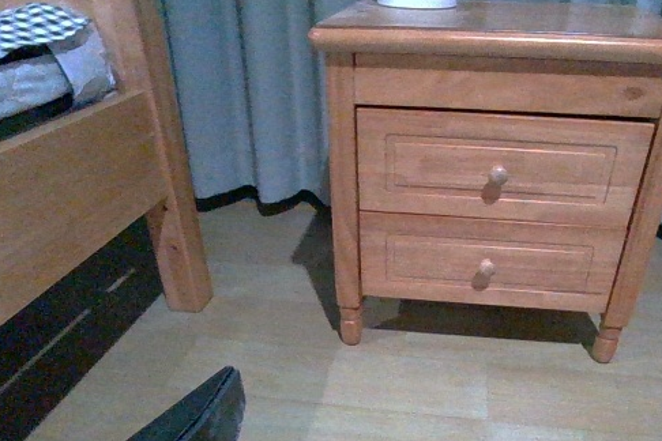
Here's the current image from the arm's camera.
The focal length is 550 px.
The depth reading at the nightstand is 0.680 m.
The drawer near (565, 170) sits 0.696 m from the camera.
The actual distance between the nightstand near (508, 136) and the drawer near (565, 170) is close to 0.087 m.
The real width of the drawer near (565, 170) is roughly 0.134 m.
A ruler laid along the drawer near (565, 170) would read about 0.363 m.
